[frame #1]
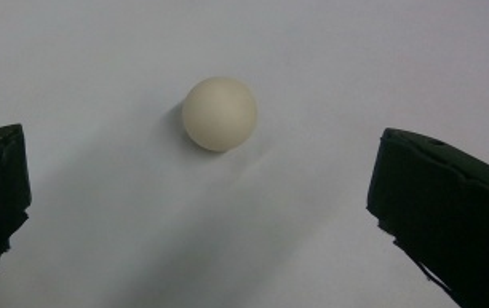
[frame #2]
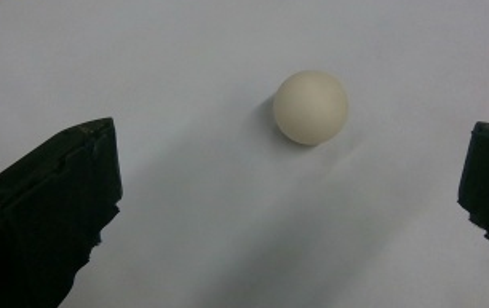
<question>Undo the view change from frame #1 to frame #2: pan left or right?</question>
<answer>right</answer>
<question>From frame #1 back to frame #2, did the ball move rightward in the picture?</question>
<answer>yes</answer>
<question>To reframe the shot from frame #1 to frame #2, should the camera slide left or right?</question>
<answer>left</answer>
